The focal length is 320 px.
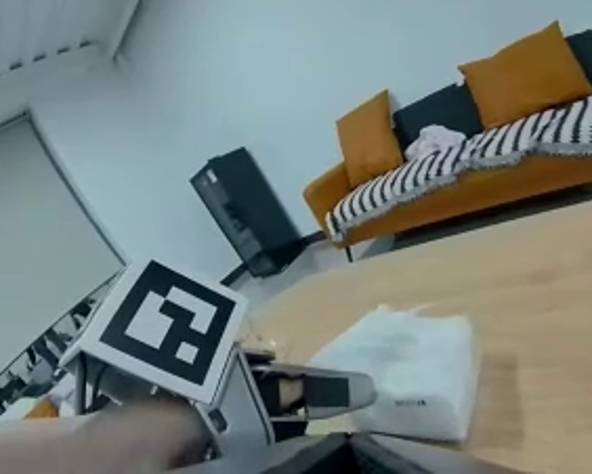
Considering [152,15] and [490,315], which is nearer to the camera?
[490,315]

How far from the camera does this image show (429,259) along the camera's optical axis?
0.452 metres

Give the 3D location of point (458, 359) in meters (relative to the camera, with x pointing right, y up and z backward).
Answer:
(0.120, -0.091, -0.205)

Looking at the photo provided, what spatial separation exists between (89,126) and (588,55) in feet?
12.151

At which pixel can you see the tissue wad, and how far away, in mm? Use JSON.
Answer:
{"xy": [404, 365], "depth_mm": 223}

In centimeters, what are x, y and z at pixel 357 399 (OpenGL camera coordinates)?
(4.2, -11.7, -20.7)

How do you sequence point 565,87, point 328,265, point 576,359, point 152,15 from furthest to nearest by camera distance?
1. point 152,15
2. point 328,265
3. point 565,87
4. point 576,359

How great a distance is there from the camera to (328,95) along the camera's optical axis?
2056 mm

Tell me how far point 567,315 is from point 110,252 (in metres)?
3.353

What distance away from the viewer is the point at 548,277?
0.866 feet

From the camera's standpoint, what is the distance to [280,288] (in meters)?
2.377

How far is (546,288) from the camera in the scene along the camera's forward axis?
10.03 inches

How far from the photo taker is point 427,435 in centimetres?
19.5

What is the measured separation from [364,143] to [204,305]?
70.51 inches

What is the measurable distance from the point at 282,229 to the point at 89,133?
2047 mm

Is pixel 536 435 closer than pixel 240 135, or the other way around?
pixel 536 435

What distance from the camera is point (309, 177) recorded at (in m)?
2.499

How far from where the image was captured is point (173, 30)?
8.228ft
